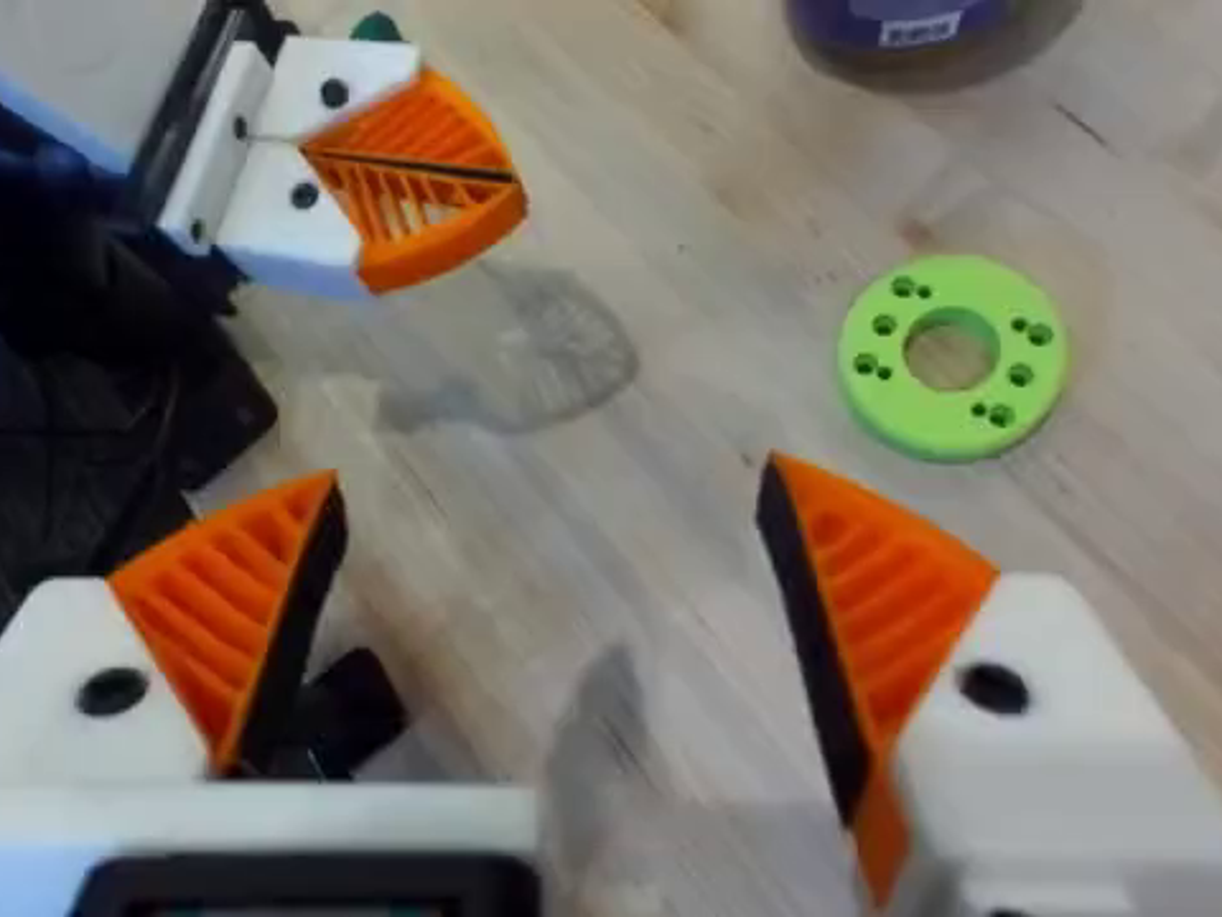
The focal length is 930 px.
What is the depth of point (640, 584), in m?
0.427
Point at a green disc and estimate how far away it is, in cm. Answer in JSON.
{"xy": [961, 291], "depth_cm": 39.8}
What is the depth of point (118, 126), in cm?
29.7
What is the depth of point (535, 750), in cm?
42.2
